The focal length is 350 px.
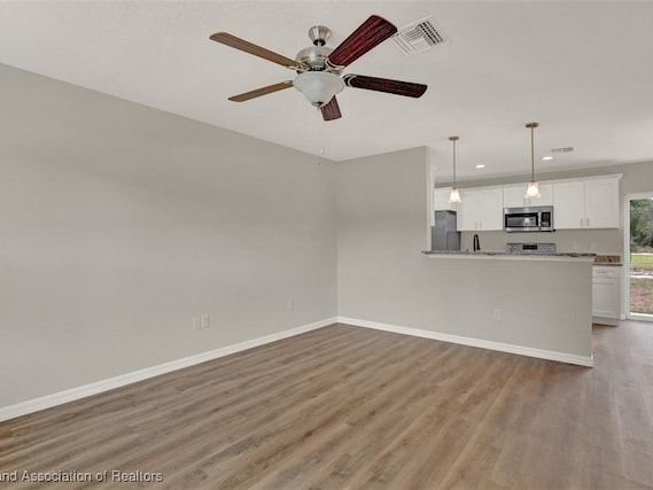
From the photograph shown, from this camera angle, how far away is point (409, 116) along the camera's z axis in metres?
3.57

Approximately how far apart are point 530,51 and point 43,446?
402 cm

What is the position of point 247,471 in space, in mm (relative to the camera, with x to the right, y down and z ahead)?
(-443, 1262, 1955)

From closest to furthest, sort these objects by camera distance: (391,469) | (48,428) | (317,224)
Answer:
(391,469)
(48,428)
(317,224)

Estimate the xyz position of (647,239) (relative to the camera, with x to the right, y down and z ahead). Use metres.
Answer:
(5.12, -0.09, 5.69)

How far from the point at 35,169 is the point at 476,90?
3.54 meters

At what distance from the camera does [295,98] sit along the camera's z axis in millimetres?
3114

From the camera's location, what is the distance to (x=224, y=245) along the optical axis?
393 cm

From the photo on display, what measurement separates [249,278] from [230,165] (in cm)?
133

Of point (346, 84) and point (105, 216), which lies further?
point (105, 216)

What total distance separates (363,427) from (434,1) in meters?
2.63

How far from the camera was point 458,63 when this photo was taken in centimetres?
252

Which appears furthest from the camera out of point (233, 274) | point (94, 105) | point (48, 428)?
point (233, 274)

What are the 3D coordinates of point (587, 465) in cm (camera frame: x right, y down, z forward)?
(149, 126, 203)

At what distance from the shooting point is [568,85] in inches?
113

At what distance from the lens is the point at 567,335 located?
3.79 metres

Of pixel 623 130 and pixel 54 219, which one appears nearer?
pixel 54 219

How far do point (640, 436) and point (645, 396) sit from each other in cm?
83

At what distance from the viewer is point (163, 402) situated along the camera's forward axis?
2.78m

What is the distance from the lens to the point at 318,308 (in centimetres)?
521

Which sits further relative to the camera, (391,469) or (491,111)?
(491,111)

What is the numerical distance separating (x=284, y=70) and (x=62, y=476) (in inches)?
113

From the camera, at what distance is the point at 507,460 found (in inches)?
81.4
